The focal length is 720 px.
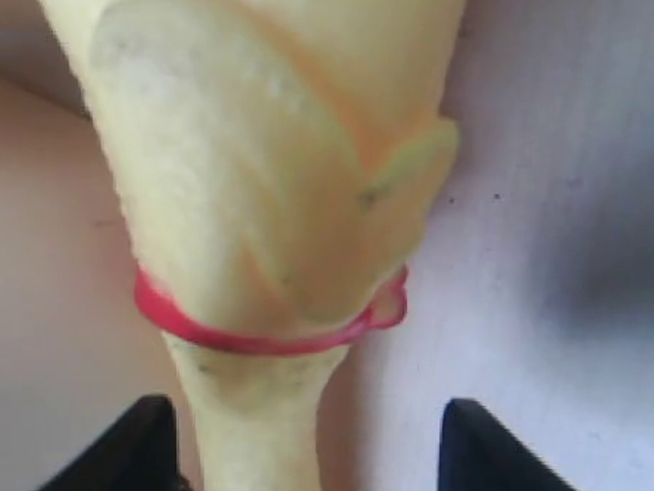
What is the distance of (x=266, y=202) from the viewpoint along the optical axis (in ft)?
0.300

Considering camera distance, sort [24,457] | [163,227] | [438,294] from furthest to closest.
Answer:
1. [438,294]
2. [24,457]
3. [163,227]

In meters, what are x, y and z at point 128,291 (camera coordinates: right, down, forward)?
(-0.039, 0.009, 0.142)

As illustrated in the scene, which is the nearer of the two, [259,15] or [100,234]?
[259,15]

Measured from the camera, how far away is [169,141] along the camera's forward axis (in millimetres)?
89

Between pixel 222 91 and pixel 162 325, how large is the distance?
4.9 cm

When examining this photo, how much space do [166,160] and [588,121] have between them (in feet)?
0.241

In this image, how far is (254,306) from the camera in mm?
104

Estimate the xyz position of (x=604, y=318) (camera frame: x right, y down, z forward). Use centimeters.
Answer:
(4.9, 1.3, 13.0)

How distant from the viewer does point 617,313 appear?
0.420 feet

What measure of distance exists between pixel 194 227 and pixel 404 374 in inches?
3.10

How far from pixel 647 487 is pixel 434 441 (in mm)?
44

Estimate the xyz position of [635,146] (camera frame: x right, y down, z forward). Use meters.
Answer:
(0.050, -0.016, 0.121)

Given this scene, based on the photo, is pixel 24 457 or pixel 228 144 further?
pixel 24 457

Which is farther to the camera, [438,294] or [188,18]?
[438,294]

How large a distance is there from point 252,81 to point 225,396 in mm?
64

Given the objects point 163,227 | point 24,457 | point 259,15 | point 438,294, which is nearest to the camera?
point 259,15

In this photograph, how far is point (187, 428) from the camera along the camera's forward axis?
15.9cm

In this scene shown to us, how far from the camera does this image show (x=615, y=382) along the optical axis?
131 mm

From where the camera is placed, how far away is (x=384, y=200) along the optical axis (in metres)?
0.094

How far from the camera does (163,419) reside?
10.6 centimetres

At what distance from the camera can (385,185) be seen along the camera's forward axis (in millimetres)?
93

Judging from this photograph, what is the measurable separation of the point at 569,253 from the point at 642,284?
0.013 metres
